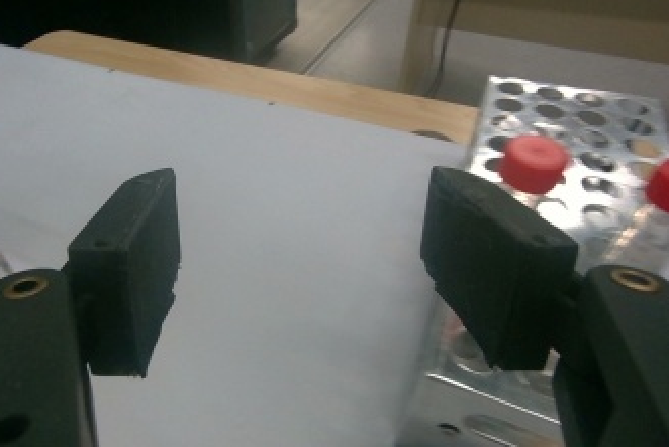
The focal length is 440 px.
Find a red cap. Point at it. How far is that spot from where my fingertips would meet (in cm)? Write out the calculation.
Where the fingertips would meet: pixel (305, 229), depth: about 11.2 cm
Red cap: pixel (534, 162), depth: about 14.6 cm
Forward = object depth - fingertip depth = 14.6 - 11.2 = 3.4 cm
Right of the fingertips: about 8.0 cm
Down from the fingertips: about -2.0 cm
Total distance = sqrt(forward^2 + right^2 + down^2) = sqrt(3.4^2 + 8.0^2 + (-2.0)^2) = 8.9 cm
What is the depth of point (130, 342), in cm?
7.4
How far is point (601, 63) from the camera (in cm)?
194.5
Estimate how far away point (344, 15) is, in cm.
239.5
